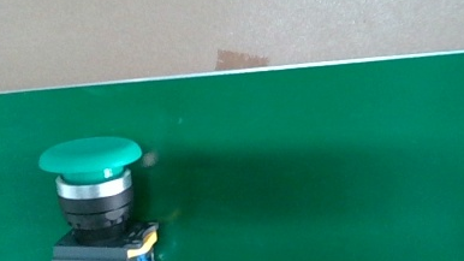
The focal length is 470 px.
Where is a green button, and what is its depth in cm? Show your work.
Pixel: (89, 160)
Edge pixels: (40, 160), (135, 160)
Apparent size = 135 - 40 = 95 px
Physical size ≈ 3.8 cm
Depth = focal length * physical size / apparent size = 470 * 3.8 / 95 = 18.8 cm
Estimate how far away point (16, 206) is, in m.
0.21
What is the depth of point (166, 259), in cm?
20.5
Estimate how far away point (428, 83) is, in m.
0.18
